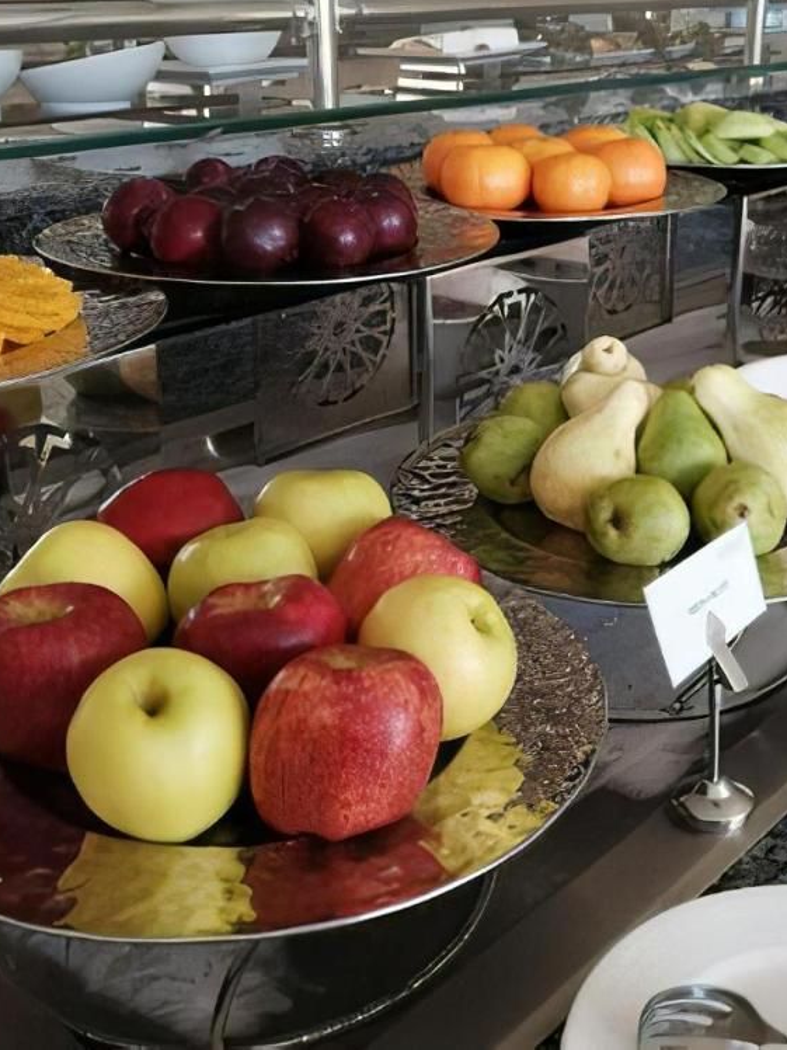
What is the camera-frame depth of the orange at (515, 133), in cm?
109.2
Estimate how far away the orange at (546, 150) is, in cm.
104.2
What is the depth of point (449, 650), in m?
0.45
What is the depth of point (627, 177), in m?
1.02
